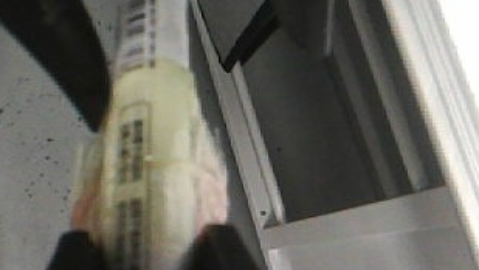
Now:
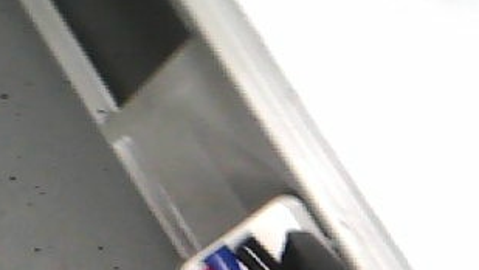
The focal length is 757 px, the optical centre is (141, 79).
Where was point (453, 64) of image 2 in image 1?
out of view
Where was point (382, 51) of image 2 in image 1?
out of view
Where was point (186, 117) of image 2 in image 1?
[369, 260]
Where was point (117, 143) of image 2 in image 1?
[271, 249]
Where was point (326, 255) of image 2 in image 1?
on the gripper
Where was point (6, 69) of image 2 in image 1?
hidden
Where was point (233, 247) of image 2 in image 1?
out of view
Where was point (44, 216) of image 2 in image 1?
out of view
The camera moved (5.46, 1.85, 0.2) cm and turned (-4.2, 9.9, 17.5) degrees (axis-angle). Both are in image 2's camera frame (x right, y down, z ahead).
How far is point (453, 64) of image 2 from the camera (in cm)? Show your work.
In image 1: out of view, so can't triangulate
Depth by eye ≈ 27.5 cm
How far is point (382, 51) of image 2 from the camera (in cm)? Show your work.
In image 1: out of view, so can't triangulate
Depth by eye ≈ 28.7 cm
